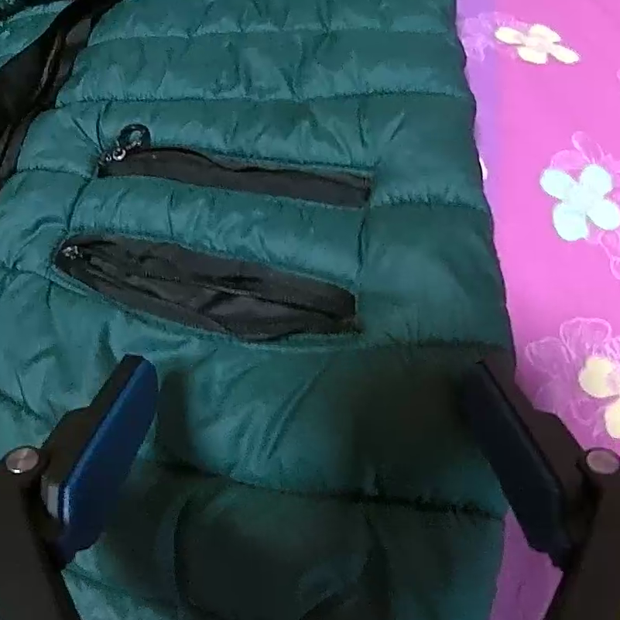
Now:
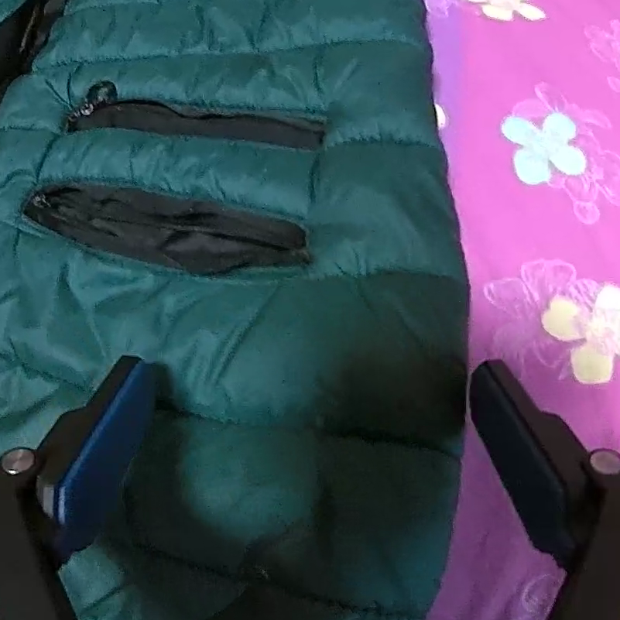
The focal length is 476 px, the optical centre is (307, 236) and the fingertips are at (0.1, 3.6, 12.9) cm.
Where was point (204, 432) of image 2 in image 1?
[258, 501]
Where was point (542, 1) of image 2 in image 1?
[574, 42]
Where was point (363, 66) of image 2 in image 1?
[409, 120]
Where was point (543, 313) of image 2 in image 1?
[580, 371]
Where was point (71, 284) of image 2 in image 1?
[113, 347]
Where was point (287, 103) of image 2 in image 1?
[331, 157]
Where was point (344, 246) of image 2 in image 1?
[395, 314]
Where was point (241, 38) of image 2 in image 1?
[280, 82]
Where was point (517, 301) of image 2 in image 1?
[556, 361]
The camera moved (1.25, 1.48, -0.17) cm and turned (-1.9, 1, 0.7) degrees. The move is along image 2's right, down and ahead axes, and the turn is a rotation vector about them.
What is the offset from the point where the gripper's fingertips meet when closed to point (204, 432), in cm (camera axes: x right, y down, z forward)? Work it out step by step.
Match in image 1: (258, 501)
Lens distortion: too large to triangulate
Depth ~ 11.3 cm
Right of the camera ~ -2.7 cm
Down from the camera ~ 5.0 cm
Offset = (right, down, depth) - fingertips = (-2.7, 5.0, 11.3) - (0.1, 3.6, 12.9) = (-2.8, 1.4, -1.6) cm
Would the fingertips close on that exact spot? maybe
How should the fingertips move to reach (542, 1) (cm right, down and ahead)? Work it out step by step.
Match in image 1: (574, 42)
Lens distortion: too large to triangulate
Depth ~ 22.0 cm
Right of the camera ~ 13.2 cm
Down from the camera ~ -13.3 cm
Offset = (right, down, depth) - fingertips = (13.2, -13.3, 22.0) - (0.1, 3.6, 12.9) = (13.1, -16.9, 9.1) cm
Would the fingertips close on that exact spot? no
